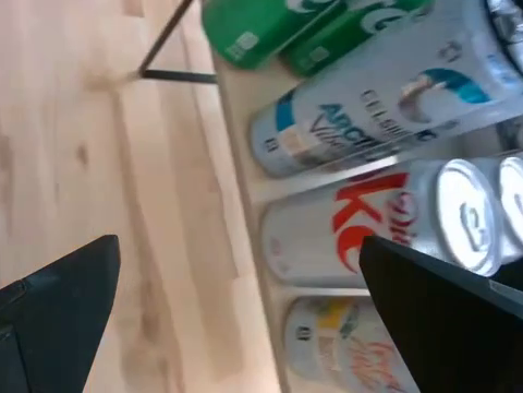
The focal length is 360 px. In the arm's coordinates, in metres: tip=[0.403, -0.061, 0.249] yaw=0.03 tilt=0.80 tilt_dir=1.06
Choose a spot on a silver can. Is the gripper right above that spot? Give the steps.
Silver can: pixel (507, 170)
Where the gripper would land: (97, 286)
Gap right in the image ≈ 0.170 m
Gap up in the image ≈ 0.056 m
Image right, in the arm's axes = (cos(yaw), sin(yaw)) = (cos(0.03), sin(0.03)) = (1.000, 0.030)
Image up, in the arm's axes = (-sin(yaw), cos(yaw)) = (-0.030, 1.000)
Move = gap right × image right + gap up × image up = 0.170 × (1.000, 0.030) + 0.056 × (-0.030, 1.000) = (0.168, 0.061) m
Target = tip + move = (0.403, -0.061) + (0.168, 0.061) = (0.571, 0.000) m
Length of the move = √(0.168² + 0.061²) = 0.179 m
Lined up (within 0.02 m)? 0.179 ≥ 0.02, so no
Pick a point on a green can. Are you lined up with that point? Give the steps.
Green can: pixel (338, 33)
Where the gripper would land: (97, 286)
Gap right in the image ≈ 0.113 m
Gap up in the image ≈ 0.169 m
Image right, in the arm's axes = (cos(yaw), sin(yaw)) = (cos(0.03), sin(0.03)) = (1.000, 0.030)
Image up, in the arm's axes = (-sin(yaw), cos(yaw)) = (-0.030, 1.000)
Move = gap right × image right + gap up × image up = 0.113 × (1.000, 0.030) + 0.169 × (-0.030, 1.000) = (0.108, 0.172) m
Target = tip + move = (0.403, -0.061) + (0.108, 0.172) = (0.511, 0.111) m
Length of the move = √(0.108² + 0.172²) = 0.203 m
Lined up (within 0.02 m)? 0.203 ≥ 0.02, so no
